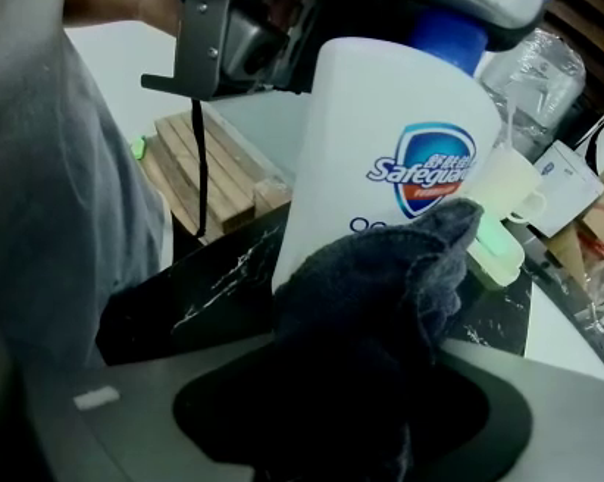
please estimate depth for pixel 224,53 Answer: 0.3 feet
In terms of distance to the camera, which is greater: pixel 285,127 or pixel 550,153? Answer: pixel 285,127
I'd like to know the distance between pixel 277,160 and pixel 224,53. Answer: 4.1 feet
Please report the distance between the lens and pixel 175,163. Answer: 4.2 feet
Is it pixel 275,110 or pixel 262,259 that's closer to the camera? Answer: pixel 262,259
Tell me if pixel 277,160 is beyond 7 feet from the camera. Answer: no
